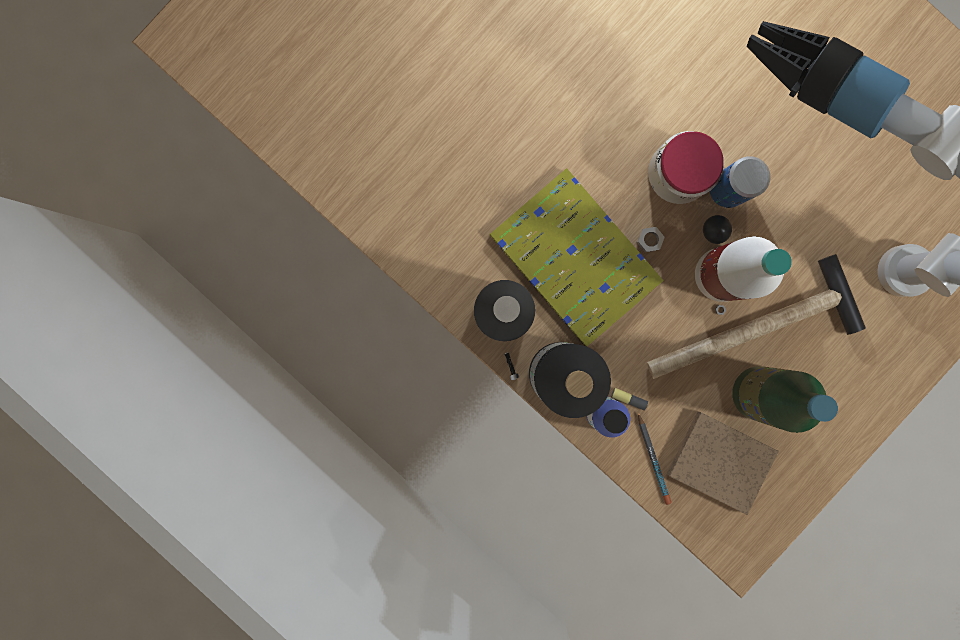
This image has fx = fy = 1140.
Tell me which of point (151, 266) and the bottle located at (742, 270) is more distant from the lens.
point (151, 266)
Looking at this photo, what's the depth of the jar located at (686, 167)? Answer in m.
1.49m
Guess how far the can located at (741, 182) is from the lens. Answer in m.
1.46m
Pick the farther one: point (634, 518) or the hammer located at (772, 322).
point (634, 518)
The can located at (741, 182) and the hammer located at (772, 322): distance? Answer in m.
0.22m
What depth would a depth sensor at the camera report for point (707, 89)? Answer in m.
1.60m
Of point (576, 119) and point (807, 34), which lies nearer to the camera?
point (807, 34)
